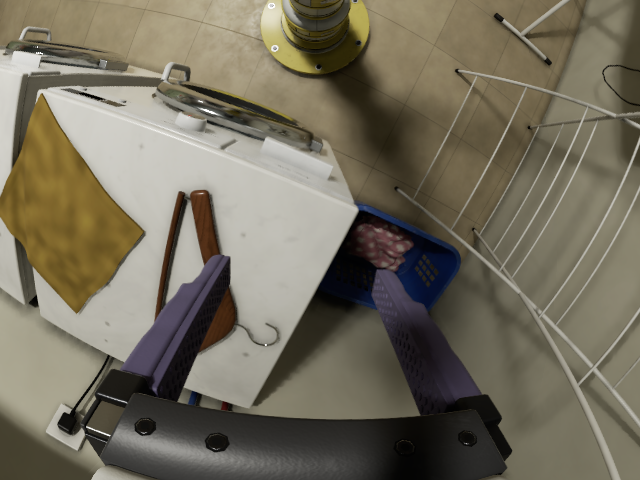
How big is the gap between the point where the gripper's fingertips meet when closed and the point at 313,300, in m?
1.086

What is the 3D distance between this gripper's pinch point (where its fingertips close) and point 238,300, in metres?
0.361

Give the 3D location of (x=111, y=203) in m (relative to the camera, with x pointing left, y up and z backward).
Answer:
(0.336, 0.059, -0.404)

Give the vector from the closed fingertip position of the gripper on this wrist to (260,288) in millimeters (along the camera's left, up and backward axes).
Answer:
(88, -59, -317)

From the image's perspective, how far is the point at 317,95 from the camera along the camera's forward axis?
1.114 meters

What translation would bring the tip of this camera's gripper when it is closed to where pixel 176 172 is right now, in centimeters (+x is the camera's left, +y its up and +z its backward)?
(19.8, 11.8, -22.9)

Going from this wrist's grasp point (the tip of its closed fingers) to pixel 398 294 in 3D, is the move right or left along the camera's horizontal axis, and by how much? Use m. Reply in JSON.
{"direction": "right", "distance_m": 0.047}

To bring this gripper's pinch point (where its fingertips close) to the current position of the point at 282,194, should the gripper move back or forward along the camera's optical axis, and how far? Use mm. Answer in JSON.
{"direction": "forward", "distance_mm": 250}

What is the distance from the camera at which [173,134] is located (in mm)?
374

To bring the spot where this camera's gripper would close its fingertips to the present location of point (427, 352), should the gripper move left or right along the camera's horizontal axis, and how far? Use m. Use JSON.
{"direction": "right", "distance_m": 0.048}

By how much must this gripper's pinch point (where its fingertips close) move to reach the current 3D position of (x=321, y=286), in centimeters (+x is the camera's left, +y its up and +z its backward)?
(-1.5, -16.3, -101.3)

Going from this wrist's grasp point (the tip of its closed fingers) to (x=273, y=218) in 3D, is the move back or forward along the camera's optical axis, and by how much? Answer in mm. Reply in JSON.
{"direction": "forward", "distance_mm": 265}

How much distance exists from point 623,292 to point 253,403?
3.745 feet

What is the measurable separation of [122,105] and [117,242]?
0.765ft

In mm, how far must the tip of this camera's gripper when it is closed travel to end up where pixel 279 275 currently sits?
314

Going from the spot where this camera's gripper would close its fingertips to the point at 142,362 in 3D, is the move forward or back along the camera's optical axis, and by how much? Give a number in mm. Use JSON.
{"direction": "back", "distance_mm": 94}

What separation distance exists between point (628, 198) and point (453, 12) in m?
1.005

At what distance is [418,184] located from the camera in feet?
4.220

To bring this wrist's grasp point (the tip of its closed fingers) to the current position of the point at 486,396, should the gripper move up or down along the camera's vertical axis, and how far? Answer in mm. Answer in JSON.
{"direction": "down", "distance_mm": 27}

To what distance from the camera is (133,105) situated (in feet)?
1.395
